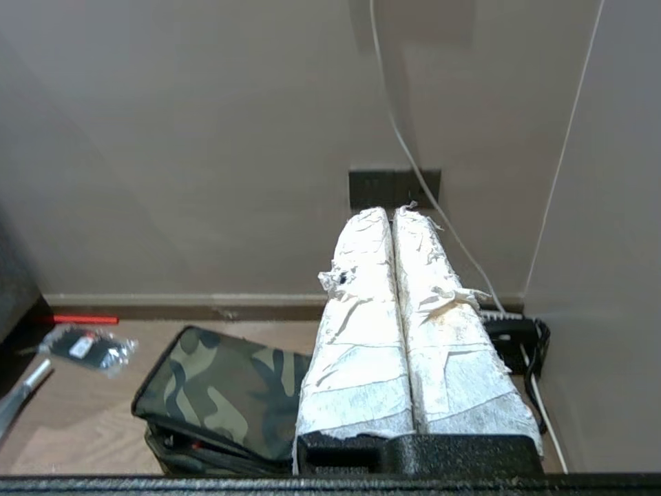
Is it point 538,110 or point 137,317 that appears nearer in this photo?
point 538,110

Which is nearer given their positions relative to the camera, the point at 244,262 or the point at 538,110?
the point at 538,110

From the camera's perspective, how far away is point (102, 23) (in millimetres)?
719

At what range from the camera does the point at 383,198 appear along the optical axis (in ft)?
2.873

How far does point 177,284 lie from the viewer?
106.5cm

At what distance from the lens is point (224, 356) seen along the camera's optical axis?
78.3 cm

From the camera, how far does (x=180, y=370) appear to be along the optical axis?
2.547 ft

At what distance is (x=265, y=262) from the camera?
100.8 centimetres

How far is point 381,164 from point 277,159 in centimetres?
19.7

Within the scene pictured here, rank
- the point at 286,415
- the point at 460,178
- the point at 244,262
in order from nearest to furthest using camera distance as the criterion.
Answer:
the point at 286,415
the point at 460,178
the point at 244,262

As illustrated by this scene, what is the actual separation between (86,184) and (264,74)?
441 mm

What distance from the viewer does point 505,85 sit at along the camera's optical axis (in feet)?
2.422

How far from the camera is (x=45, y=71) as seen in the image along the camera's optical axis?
773mm

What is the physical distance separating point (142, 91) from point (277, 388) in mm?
558

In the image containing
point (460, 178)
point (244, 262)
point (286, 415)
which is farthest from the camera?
point (244, 262)

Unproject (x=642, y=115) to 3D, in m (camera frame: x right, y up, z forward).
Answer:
(0.412, 0.175, 0.560)

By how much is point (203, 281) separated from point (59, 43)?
0.539 m

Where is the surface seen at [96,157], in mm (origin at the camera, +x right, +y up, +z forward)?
(-448, 173, 870)

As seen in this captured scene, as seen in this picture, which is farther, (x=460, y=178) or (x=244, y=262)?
(x=244, y=262)

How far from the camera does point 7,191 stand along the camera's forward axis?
0.931 metres

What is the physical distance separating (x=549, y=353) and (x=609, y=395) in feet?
0.732

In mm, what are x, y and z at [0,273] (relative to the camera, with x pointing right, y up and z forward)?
(-689, -53, 954)

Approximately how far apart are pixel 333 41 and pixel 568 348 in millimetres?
677
